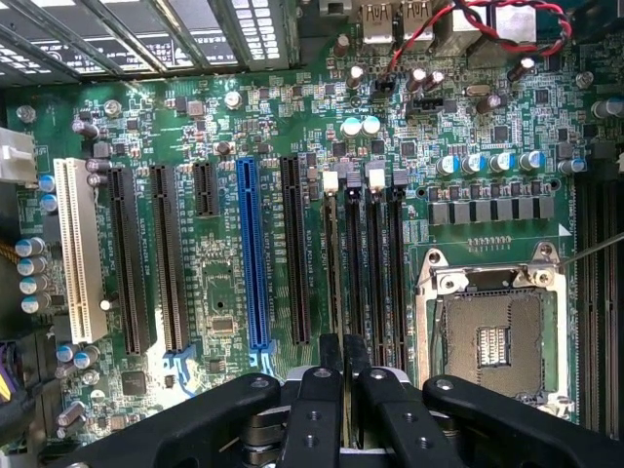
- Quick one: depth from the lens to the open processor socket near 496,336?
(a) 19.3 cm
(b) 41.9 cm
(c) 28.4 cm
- a
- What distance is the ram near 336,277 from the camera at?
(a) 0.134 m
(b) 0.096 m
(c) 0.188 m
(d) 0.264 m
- c
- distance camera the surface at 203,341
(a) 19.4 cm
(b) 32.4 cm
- a
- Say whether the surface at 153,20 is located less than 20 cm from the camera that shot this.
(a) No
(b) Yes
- b
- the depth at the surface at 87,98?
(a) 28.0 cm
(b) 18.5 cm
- b
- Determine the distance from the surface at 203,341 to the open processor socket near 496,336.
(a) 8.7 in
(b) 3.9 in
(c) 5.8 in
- c
